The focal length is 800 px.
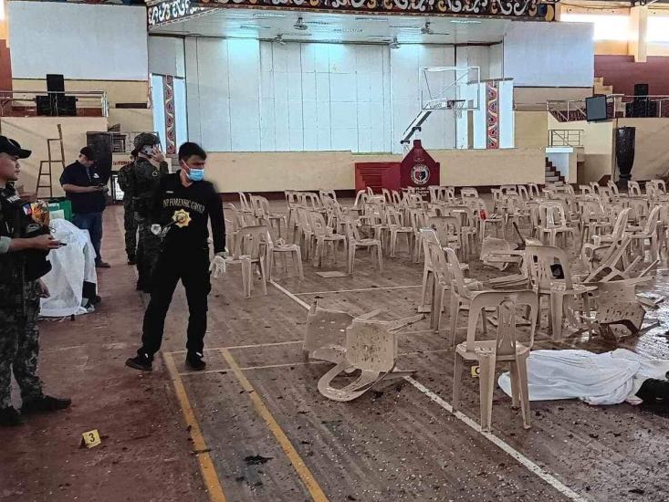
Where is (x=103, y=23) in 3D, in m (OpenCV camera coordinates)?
(-7.16, -7.10, 25.39)

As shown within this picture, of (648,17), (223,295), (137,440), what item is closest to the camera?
(137,440)

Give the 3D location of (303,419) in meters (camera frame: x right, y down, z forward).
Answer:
(-0.18, 0.98, 4.68)

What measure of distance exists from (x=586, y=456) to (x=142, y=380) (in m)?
3.04

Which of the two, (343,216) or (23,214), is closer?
(23,214)

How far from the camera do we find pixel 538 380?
195 inches

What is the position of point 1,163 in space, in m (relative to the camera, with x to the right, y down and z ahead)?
(-1.84, -0.48, 4.55)

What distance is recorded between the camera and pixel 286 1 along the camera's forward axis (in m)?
21.6

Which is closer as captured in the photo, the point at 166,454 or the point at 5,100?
the point at 166,454

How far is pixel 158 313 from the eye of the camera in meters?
5.69

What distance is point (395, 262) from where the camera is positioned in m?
11.1

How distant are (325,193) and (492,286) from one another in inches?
257

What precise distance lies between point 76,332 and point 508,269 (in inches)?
206

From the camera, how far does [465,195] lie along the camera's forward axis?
13112mm

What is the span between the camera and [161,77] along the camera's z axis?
983 inches

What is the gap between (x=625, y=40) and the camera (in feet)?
116

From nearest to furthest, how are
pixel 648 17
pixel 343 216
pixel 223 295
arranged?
pixel 223 295 < pixel 343 216 < pixel 648 17

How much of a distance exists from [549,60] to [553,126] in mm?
2638

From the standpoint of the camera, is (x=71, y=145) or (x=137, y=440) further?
(x=71, y=145)

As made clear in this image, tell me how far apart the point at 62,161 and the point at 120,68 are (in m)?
5.93

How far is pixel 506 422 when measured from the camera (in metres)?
4.47

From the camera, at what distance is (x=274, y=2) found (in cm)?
2156

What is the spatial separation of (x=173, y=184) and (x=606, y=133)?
23.6m
